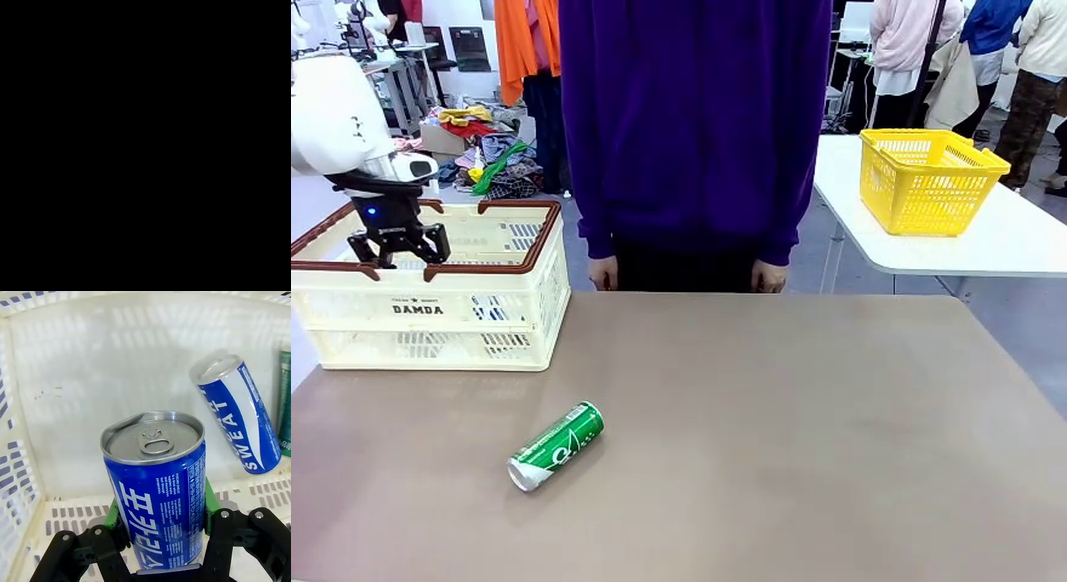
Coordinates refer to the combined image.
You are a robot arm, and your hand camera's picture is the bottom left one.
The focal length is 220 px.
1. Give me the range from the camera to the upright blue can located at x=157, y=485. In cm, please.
9.3 cm
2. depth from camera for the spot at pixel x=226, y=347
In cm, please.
21.5 cm
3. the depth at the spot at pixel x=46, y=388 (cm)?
21.9 cm
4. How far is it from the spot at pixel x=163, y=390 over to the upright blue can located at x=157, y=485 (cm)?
15.5 cm
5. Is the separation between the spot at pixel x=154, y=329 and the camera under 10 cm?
no
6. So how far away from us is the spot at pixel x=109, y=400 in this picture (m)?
0.230 m
